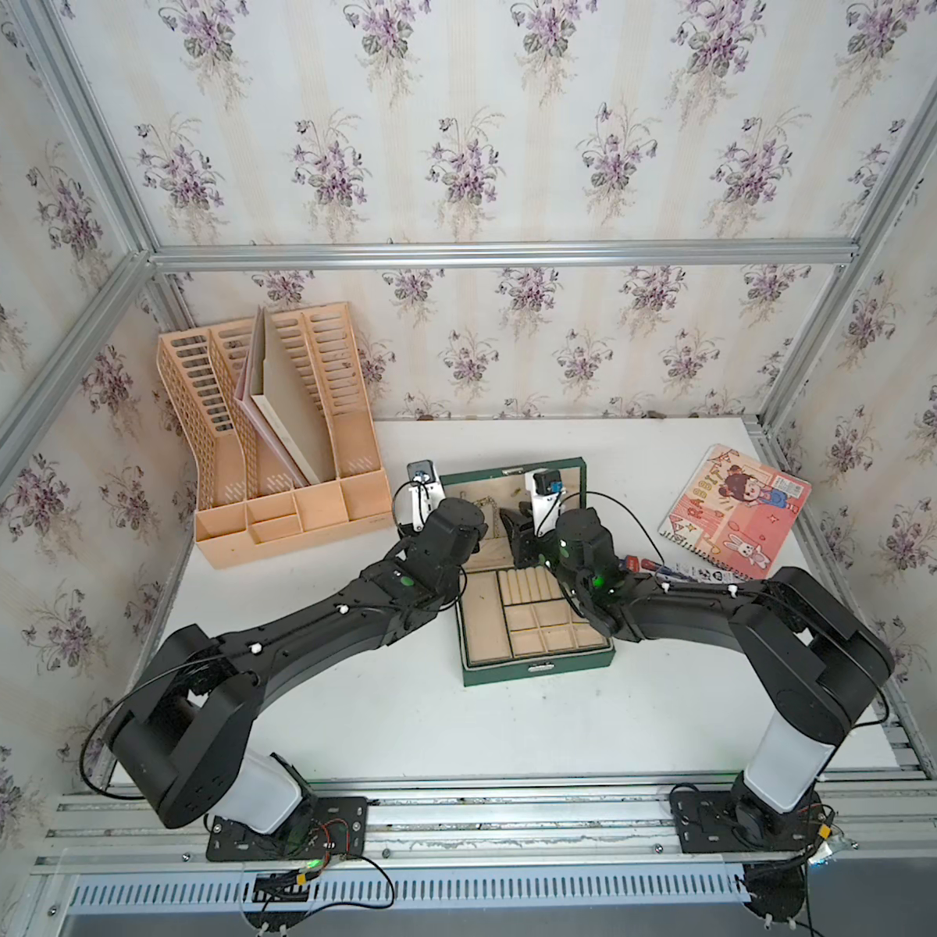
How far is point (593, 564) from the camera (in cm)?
69.7
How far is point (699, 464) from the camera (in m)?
1.152
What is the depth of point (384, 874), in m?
0.657
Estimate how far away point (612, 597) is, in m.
0.701
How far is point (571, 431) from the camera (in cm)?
122.6
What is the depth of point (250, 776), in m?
0.535
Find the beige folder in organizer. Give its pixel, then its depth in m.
(279, 388), 1.014 m
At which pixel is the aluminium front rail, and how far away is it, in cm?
(567, 828), 76.0 cm
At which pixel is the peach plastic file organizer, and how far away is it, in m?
(268, 418), 0.877 m
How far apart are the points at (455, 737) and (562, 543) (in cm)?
37.8
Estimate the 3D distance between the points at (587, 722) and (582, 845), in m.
0.155
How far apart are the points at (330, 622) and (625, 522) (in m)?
0.455
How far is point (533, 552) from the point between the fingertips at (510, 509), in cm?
10.8
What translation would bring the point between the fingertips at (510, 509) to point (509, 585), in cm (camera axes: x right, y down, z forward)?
0.0, 12.3, 1.7
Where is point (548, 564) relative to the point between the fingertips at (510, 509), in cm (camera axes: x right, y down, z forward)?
4.7, 6.8, -11.6
